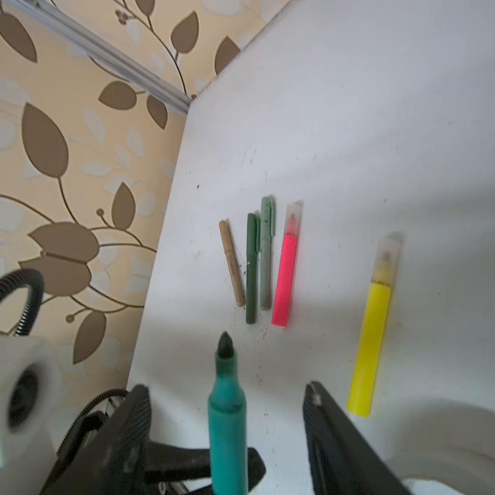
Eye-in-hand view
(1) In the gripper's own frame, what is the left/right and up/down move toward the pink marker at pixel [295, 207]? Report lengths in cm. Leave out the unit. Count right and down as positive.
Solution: (+8.4, +2.7)
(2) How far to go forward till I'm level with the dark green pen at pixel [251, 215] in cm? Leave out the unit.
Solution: 28.9
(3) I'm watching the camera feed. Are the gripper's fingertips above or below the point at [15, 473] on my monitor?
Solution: above
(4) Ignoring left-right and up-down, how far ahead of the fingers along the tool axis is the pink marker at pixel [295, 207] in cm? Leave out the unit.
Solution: 24.6
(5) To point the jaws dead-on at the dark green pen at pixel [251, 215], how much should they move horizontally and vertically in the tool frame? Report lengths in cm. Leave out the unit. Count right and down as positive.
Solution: (+3.8, +5.4)
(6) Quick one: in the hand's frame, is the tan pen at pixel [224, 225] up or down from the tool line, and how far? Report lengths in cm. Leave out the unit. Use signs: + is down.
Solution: +8.8
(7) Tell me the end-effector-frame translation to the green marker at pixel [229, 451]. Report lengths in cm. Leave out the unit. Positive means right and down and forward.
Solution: (+0.2, +1.0, -1.0)
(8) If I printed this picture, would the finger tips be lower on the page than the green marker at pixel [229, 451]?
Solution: no
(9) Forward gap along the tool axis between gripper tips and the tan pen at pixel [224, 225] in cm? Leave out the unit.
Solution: 33.3
